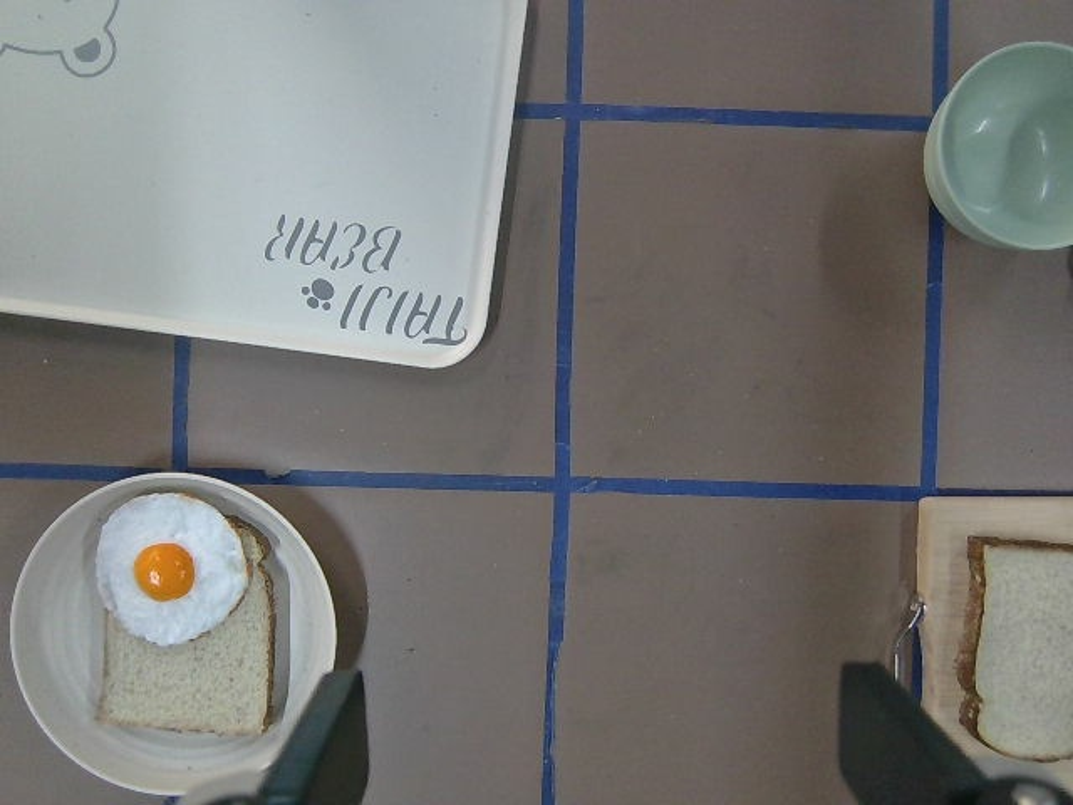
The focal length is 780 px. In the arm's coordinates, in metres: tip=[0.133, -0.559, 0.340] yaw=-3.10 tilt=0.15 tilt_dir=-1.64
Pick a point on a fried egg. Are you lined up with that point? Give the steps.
Fried egg: at (173, 577)
Going straight down, the gripper lands at: (552, 515)
Offset right in the picture: about -0.229 m
Offset up in the picture: about -0.028 m
Picture right, in the arm's axes = (cos(yaw), sin(yaw)) = (cos(-3.10), sin(-3.10)) = (-0.999, -0.042)
Picture up, in the arm's axes = (-sin(yaw), cos(yaw)) = (0.042, -0.999)
Move = offset right * picture right + offset up * picture up = -0.229 * (-0.999, -0.042) + (-0.028) * (0.042, -0.999) = (0.228, 0.038) m
New position = tip + move = (0.133, -0.559) + (0.228, 0.038) = (0.361, -0.521) m
Distance to move = sqrt(0.228^2 + 0.038^2) = 0.231 m
Lined up (within 0.02 m)? 0.231 >= 0.02, so no
